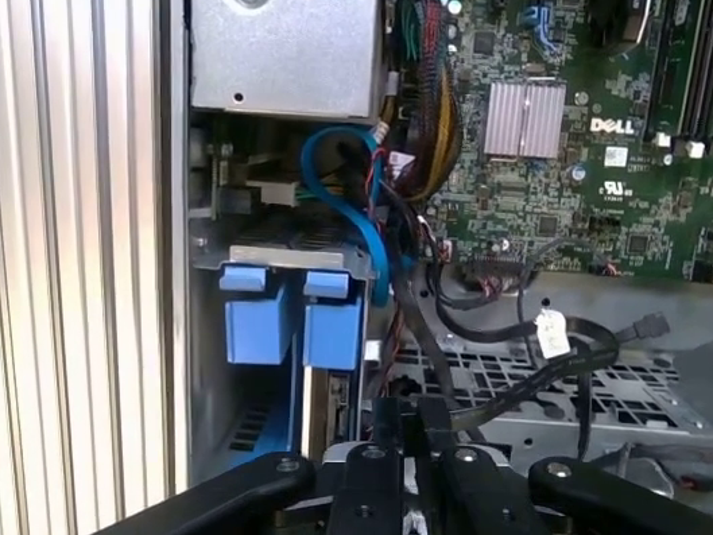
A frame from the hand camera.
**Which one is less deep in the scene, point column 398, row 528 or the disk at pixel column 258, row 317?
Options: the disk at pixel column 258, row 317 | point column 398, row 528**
point column 398, row 528

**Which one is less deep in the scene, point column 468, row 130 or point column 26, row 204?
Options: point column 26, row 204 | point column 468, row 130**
point column 468, row 130

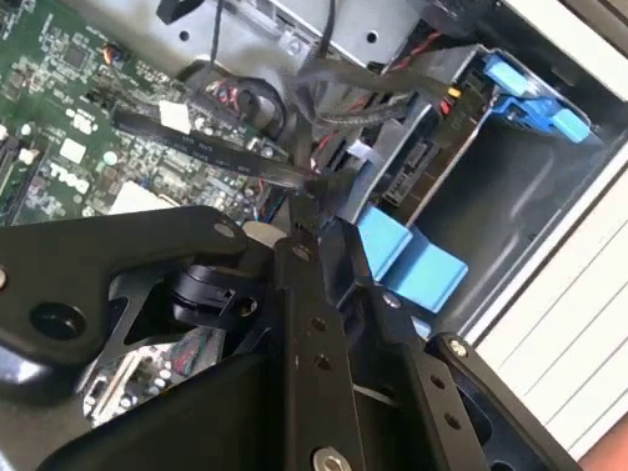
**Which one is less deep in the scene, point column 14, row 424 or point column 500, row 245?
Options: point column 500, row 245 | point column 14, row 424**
point column 14, row 424

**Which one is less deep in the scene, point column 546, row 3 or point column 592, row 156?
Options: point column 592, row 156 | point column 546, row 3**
point column 546, row 3

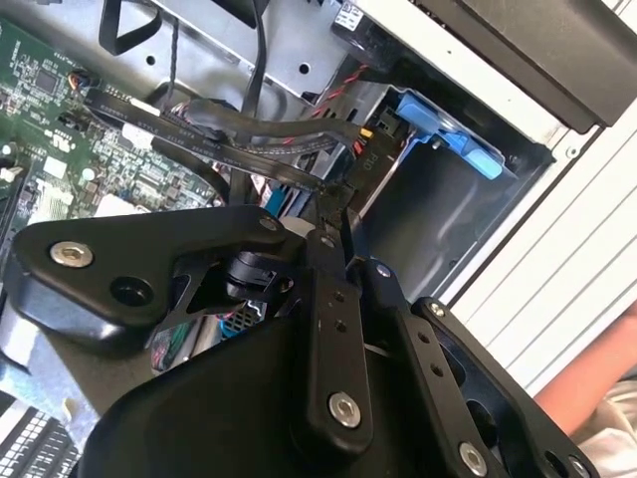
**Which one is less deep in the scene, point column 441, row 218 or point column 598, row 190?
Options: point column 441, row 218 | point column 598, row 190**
point column 441, row 218

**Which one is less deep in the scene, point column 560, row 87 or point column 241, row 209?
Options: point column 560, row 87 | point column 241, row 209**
point column 241, row 209

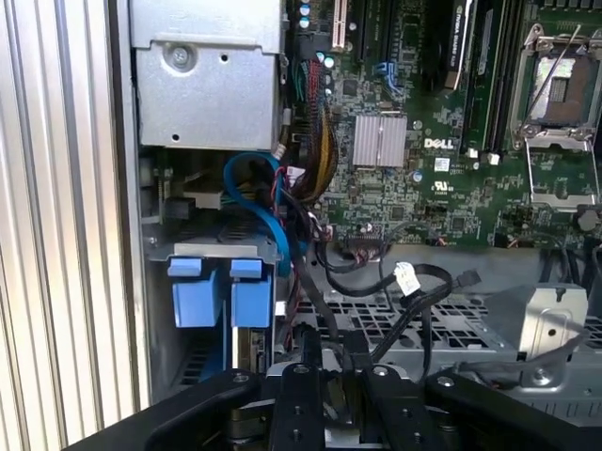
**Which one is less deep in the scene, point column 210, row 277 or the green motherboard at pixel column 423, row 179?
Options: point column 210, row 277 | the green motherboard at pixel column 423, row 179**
point column 210, row 277

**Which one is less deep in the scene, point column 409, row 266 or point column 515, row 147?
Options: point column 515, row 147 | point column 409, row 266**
point column 409, row 266

